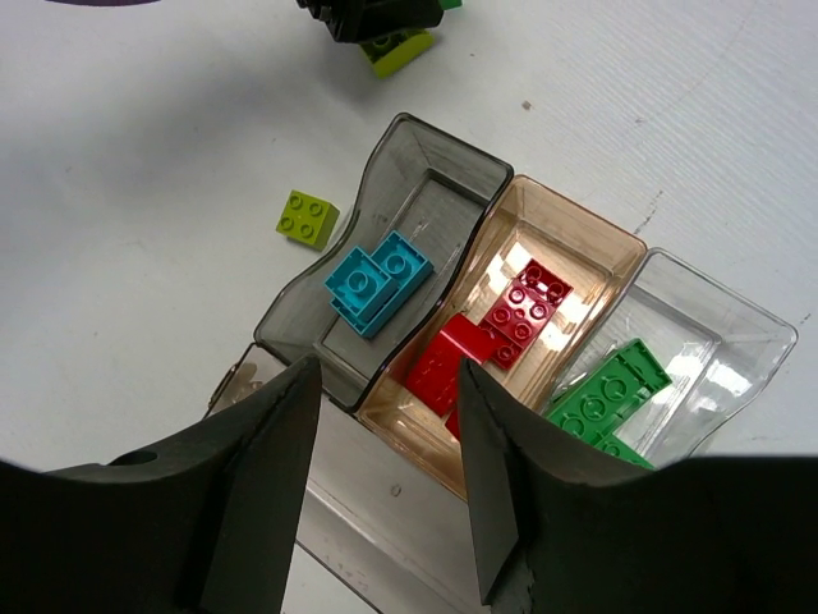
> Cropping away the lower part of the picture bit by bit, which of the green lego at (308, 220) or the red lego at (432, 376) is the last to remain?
The green lego.
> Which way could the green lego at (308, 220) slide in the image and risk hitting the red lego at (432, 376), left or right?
Right.
